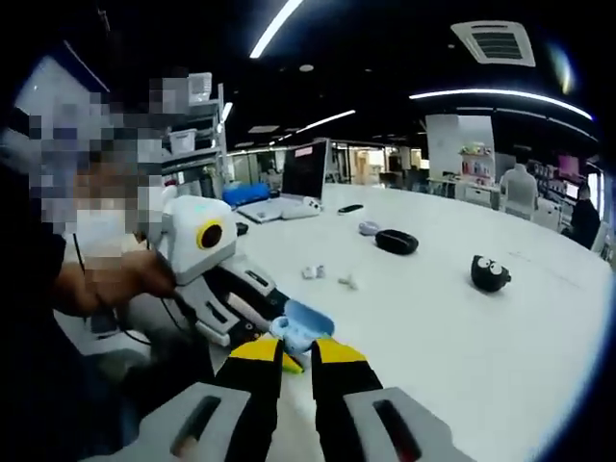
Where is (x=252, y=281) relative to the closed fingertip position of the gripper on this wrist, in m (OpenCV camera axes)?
(-0.058, -0.018, 0.066)

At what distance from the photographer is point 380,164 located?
5300 mm

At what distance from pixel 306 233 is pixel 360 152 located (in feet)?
18.664

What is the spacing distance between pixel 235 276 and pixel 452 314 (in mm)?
253

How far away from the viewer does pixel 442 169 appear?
3.786m

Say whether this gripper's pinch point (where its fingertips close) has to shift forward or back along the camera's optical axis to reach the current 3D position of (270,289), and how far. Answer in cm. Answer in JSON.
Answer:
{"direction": "forward", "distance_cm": 6.6}

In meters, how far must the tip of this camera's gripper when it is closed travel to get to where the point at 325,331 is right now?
0.028

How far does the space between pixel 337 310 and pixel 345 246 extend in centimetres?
19.2

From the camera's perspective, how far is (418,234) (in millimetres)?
429

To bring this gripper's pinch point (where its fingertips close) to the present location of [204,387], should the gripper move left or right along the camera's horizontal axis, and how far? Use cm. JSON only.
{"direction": "left", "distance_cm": 4.6}

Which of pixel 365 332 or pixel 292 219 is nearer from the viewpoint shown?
pixel 365 332

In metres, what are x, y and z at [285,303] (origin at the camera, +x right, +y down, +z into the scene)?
(-0.014, 0.057, 0.186)

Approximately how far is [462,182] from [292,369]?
3.388m

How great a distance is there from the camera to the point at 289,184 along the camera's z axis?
3.005 ft

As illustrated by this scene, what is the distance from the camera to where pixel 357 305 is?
23.3cm

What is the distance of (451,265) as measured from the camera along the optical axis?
283mm

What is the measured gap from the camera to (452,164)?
346.4 cm

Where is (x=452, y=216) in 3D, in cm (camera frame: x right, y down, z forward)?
(53.3, -9.6, 56.1)

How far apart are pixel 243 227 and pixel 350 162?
5.574m

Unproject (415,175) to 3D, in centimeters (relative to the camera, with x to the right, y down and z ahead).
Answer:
(299.0, -176.6, 448.1)

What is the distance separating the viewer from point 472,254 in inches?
11.91

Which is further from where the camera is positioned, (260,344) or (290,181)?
(290,181)

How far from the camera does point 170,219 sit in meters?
0.141

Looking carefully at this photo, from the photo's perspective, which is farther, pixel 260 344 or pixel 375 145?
pixel 375 145

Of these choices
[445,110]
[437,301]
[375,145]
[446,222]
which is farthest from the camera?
[375,145]

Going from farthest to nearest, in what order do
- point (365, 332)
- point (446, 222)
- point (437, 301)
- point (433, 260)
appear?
point (446, 222)
point (433, 260)
point (437, 301)
point (365, 332)

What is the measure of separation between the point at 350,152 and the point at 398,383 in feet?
19.679
